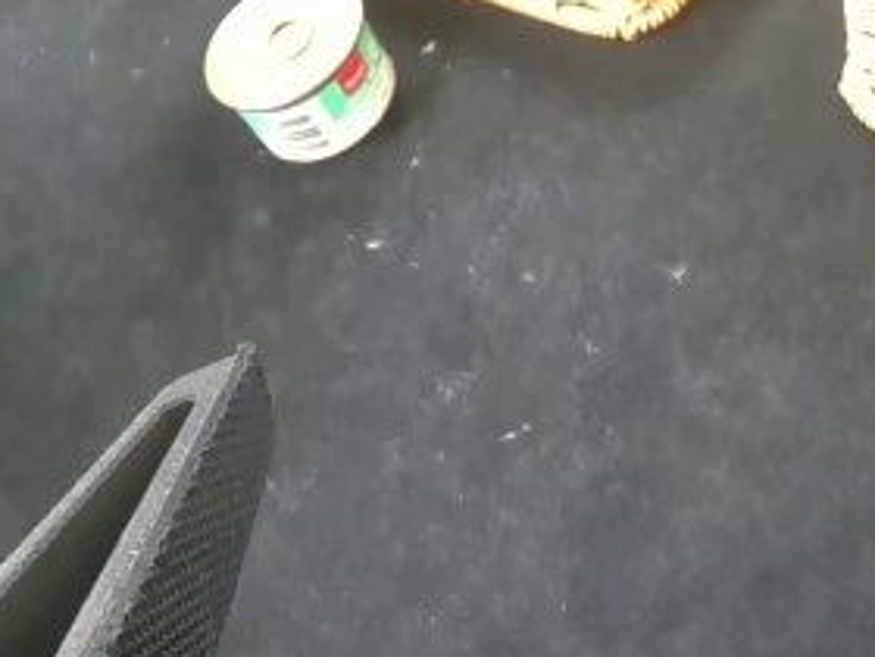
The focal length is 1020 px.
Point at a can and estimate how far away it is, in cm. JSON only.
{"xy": [301, 70], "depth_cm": 37.4}
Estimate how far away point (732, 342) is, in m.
0.314
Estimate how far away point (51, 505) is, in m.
0.379
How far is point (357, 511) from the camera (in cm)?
33.7
